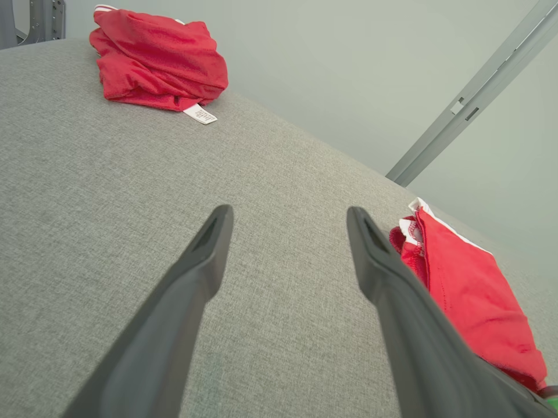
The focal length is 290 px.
**Question:** How far away does the spot at x=229, y=17 sit from the point where this was shot?
**Answer:** 61.8 centimeters.

**Question:** The spot at x=508, y=293 vs the spot at x=206, y=256, which is nearer the lens?
**Answer:** The spot at x=206, y=256.

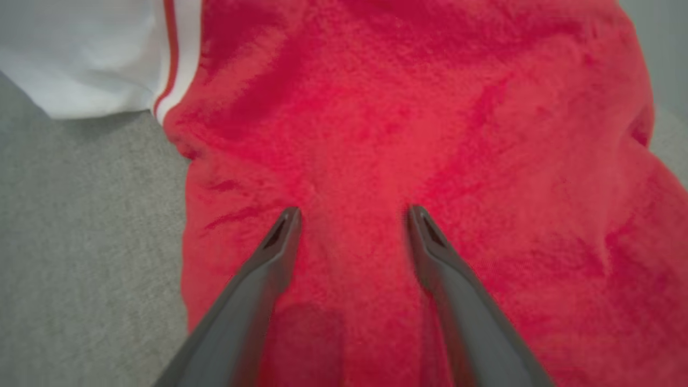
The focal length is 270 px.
**Question:** How far away does the spot at x=486, y=192 sit from the point where this was shot?
**Answer:** 10.5 centimeters.

**Question:** The spot at x=551, y=94 vs the spot at x=121, y=373, which is nearer the lens?
**Answer:** The spot at x=121, y=373.

